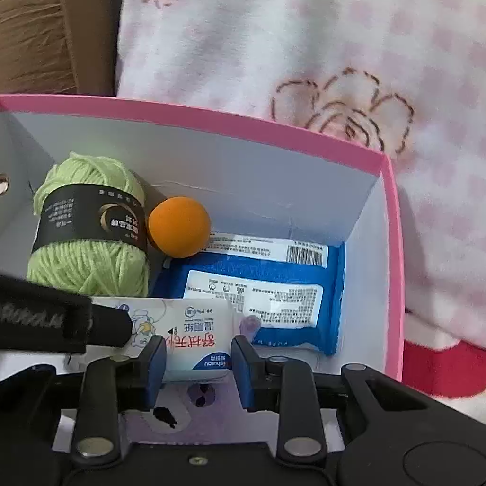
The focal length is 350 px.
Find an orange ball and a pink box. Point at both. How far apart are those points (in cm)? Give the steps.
Orange ball: pixel (180, 227), depth: about 19.6 cm
Pink box: pixel (201, 116), depth: about 17.1 cm
Offset across the image: about 5.7 cm
Depth offset = 19.6 - 17.1 = 2.5 cm
Straight-line distance = sqrt(offset across the image^2 + depth offset^2) = sqrt(5.7^2 + 2.5^2) = 6.2 cm
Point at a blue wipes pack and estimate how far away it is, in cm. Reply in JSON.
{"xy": [262, 298], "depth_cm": 19.5}
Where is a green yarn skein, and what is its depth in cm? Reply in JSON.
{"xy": [92, 246], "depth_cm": 16.7}
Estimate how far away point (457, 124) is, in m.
0.142
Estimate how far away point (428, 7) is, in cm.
11.6
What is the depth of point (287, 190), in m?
0.190
